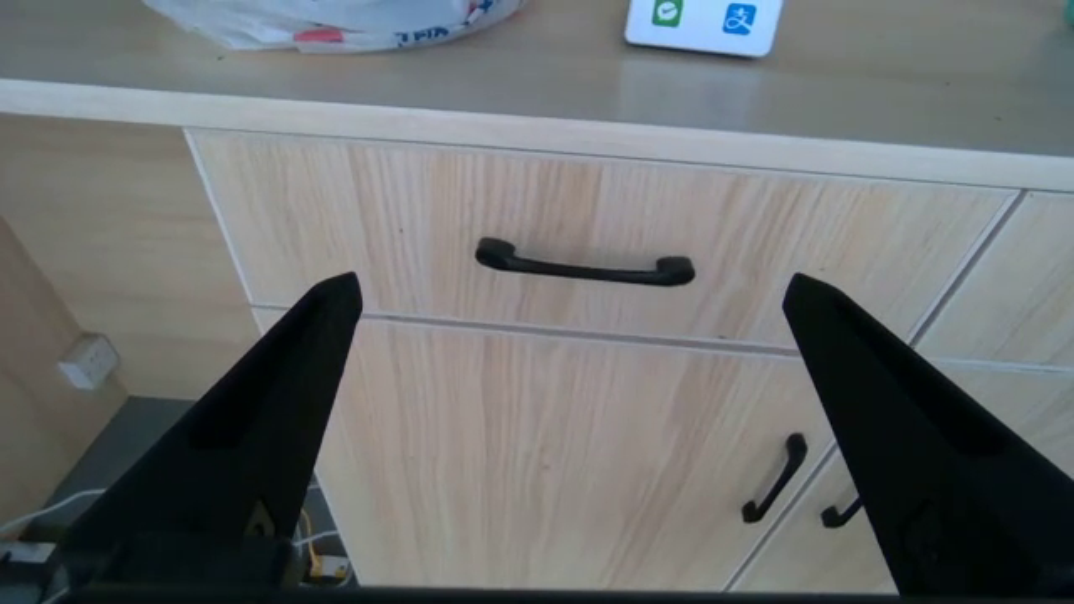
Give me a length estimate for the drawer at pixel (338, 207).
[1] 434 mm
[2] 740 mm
1
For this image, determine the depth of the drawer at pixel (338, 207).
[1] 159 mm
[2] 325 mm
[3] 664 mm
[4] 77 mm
2
